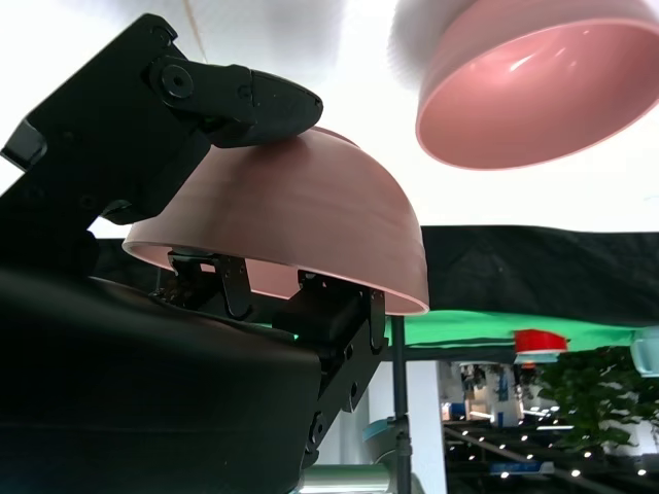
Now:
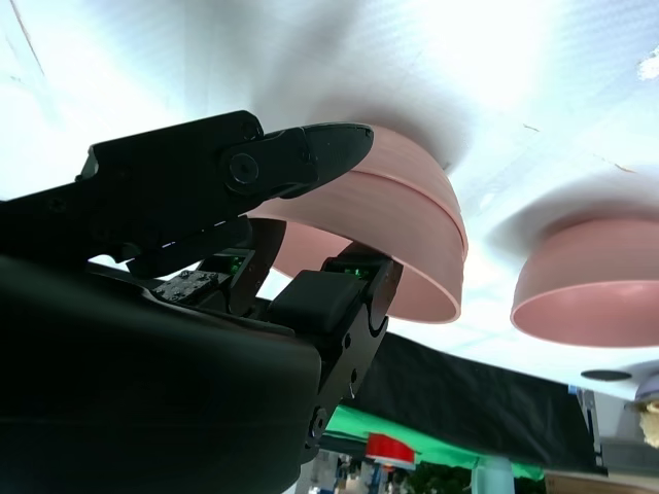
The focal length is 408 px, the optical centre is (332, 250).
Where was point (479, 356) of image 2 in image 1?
[624, 227]
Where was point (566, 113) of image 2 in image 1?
out of view
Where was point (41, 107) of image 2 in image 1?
hidden
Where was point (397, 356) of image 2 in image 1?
[526, 253]
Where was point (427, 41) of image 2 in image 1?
out of view
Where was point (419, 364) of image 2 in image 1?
[550, 255]
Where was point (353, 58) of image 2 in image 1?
out of view
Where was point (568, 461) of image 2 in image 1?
out of view
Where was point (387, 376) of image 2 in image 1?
[521, 274]
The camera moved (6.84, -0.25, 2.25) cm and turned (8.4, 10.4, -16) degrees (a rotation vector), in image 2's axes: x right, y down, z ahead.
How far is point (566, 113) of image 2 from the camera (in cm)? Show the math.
Match in image 1: out of view, so can't triangulate
Estimated depth ≈ 19.9 cm
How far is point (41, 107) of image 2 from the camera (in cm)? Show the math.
Match in image 1: hidden, so can't triangulate
Estimated depth ≈ 26.3 cm
